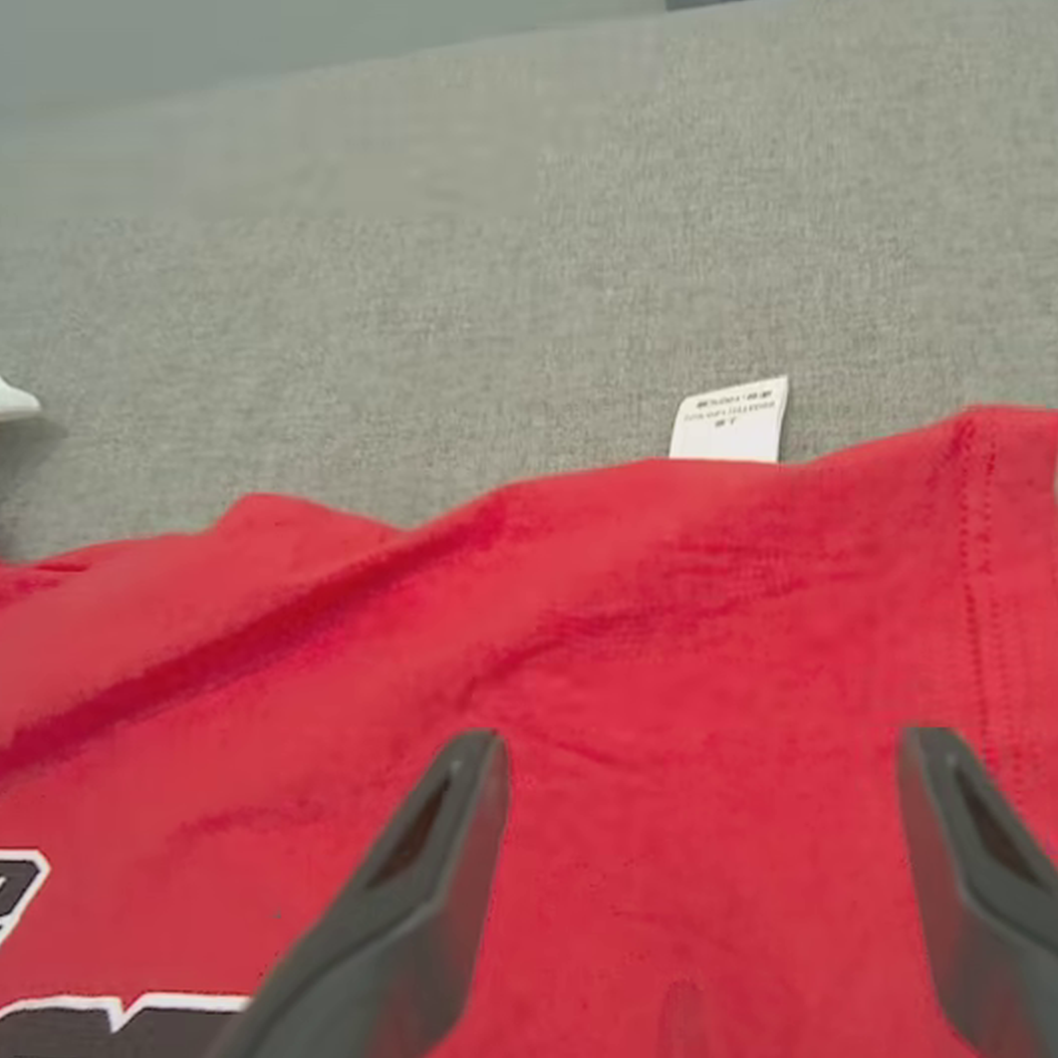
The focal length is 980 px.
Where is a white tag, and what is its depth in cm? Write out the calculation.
Location: (730, 417)
Edges: (675, 414), (781, 418)
Size in pixels = sqrt((781 - 675)**2 + (418 - 414)**2) = 106 px
True size ~ 2.6 cm
Depth = focal length * true size / size in pixels = 980 * 2.6 / 106 = 24.0 cm
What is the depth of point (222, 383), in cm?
27.4
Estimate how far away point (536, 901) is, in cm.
18.7
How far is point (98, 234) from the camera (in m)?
0.323
